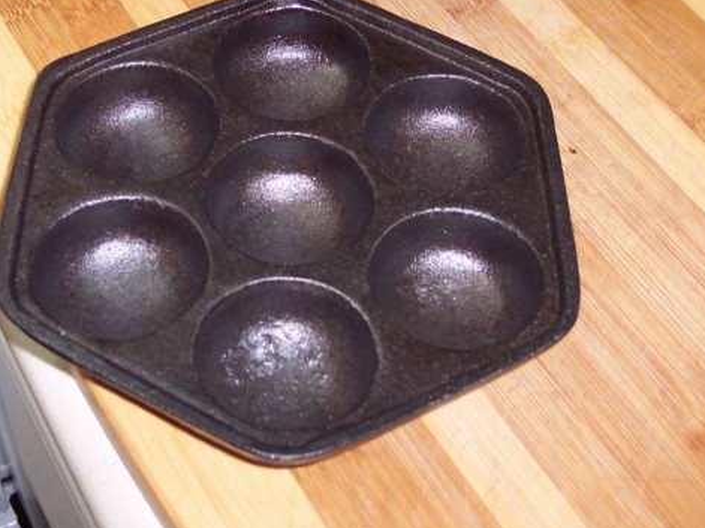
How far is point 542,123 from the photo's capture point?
0.58 m

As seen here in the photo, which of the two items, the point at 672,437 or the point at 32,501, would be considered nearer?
the point at 672,437

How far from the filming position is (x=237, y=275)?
0.53m

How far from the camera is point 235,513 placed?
0.49m

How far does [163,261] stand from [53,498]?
0.33 meters

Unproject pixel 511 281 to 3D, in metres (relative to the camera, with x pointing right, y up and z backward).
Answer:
(0.08, -0.01, -0.57)

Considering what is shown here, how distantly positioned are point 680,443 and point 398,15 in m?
0.27

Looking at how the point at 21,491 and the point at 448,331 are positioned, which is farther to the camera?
the point at 21,491

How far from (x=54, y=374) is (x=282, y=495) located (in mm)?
139

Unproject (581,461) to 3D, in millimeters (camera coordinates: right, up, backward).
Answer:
(102, -88, -522)

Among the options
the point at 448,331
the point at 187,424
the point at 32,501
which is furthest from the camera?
the point at 32,501

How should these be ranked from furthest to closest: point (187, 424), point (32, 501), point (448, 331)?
point (32, 501), point (448, 331), point (187, 424)

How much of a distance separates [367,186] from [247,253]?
0.07 m

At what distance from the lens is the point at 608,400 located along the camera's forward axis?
0.54 meters

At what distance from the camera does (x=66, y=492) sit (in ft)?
2.34

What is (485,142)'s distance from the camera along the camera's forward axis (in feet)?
2.00

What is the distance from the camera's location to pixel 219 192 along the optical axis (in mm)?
577

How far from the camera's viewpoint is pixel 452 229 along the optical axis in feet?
1.87

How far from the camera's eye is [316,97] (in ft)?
2.09

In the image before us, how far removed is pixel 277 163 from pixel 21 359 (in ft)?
0.54

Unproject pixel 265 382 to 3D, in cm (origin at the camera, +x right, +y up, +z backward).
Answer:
(-4, -6, -55)

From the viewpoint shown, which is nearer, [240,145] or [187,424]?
[187,424]

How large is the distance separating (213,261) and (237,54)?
5.8 inches
